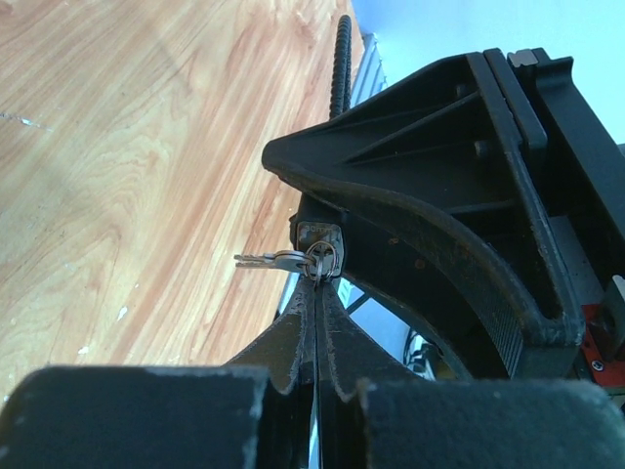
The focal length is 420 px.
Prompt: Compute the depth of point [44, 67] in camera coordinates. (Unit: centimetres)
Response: 18.4 centimetres.

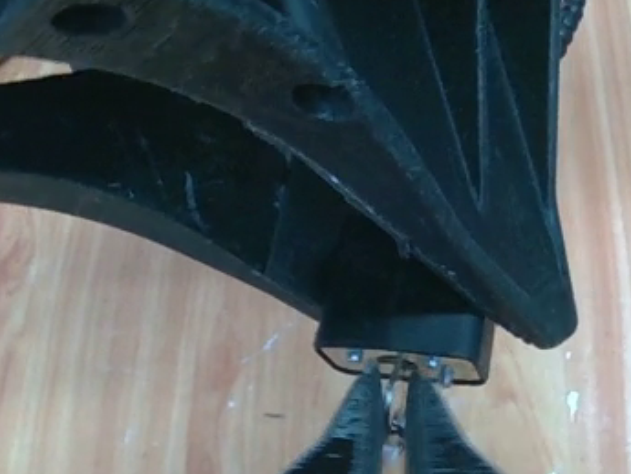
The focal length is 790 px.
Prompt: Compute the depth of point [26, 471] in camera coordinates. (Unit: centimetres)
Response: 30.0 centimetres.

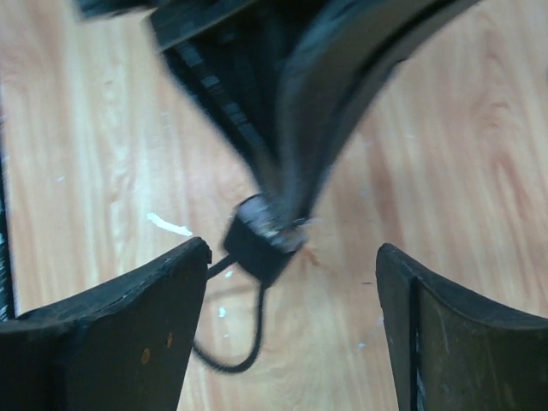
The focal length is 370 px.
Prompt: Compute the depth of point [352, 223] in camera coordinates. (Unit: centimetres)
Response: 26.1 centimetres.

